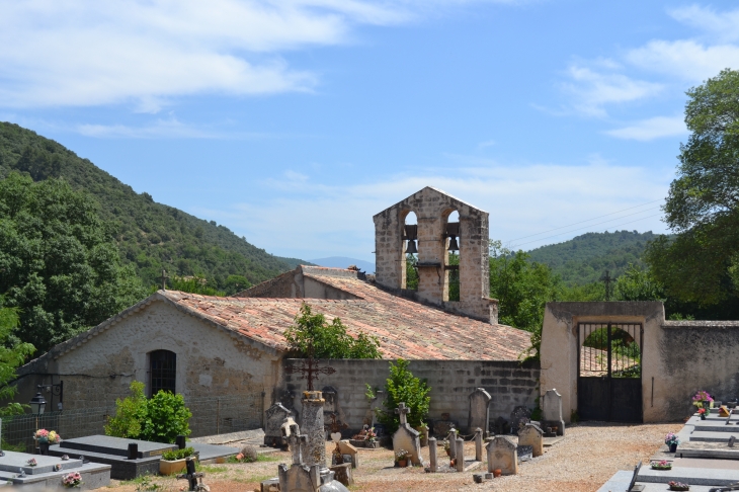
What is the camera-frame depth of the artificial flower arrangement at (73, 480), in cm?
1235.9
